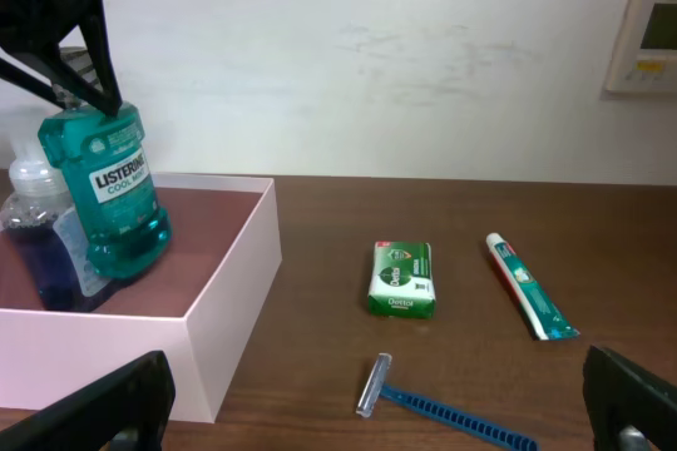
Operator: Is 10 cm of forward travel enough to carry the fingertips beyond the point where they line up with the teal mouthwash bottle at column 90, row 139? Answer yes or no.
Robot: no
Operator: Need to move the gripper away from the soap box at column 400, row 290 — which way sideways should it go?
Robot: left
Operator: Horizontally in the photo, is the path from the soap box at column 400, row 290 to the teal mouthwash bottle at column 90, row 139 to the right or to the left?
Robot: left
Operator: Up or down in the image: which way must the soap box at column 400, row 290 move to reach the teal mouthwash bottle at column 90, row 139?
Robot: up
